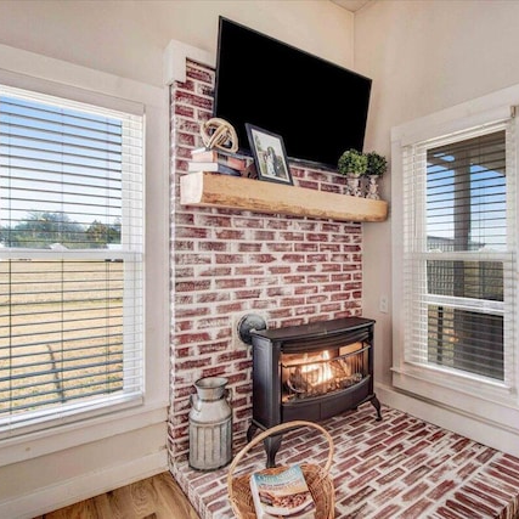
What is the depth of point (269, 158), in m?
2.303
